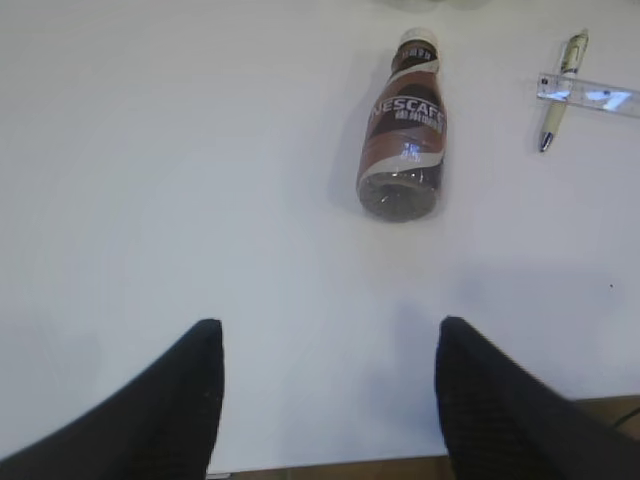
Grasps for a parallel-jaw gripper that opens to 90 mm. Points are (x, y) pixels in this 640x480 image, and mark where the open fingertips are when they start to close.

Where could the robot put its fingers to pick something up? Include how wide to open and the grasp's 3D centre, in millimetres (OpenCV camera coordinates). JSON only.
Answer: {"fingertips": [[360, 108], [455, 118]], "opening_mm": 72, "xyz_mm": [65, -83, 373]}

